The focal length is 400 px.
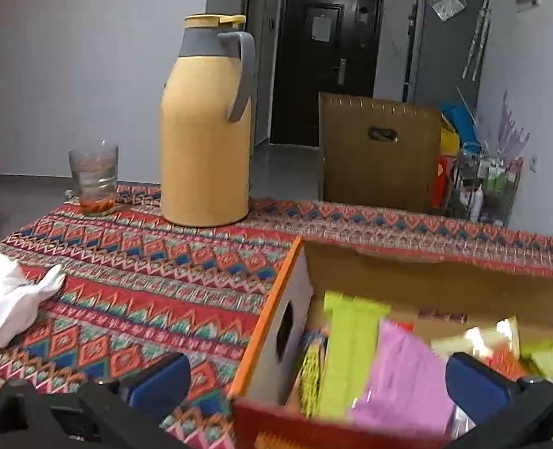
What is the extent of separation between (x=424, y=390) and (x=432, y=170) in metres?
1.081

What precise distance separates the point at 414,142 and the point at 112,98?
2.438 metres

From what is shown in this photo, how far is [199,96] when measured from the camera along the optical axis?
1.733 feet

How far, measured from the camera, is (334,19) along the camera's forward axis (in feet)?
14.240

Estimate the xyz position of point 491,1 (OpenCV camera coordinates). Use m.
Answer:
(1.563, -1.751, 2.389)

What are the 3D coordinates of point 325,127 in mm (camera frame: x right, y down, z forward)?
(140, -286, 1152)

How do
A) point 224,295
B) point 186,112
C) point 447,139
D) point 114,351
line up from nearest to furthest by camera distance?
point 114,351
point 224,295
point 186,112
point 447,139

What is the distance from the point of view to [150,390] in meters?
0.106

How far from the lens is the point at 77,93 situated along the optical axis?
280.0 centimetres

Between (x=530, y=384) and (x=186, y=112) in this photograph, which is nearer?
(x=530, y=384)

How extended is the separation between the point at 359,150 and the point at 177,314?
909mm

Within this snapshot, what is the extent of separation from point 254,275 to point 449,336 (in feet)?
0.759

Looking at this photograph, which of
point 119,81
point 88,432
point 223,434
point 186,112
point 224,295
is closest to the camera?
point 88,432

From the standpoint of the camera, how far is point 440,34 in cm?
261.3

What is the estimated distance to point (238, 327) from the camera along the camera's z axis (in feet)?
1.237

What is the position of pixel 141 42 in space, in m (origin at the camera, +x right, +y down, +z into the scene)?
(-1.001, -1.328, 2.594)

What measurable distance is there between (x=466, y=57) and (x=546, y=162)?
1480 millimetres

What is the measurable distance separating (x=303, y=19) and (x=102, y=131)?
2832 millimetres

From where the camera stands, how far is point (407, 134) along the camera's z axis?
3.851 feet

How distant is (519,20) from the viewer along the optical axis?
1.873 metres

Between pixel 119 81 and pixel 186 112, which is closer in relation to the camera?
pixel 186 112

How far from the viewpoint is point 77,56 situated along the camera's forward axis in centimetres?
268.3

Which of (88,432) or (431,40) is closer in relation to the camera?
(88,432)
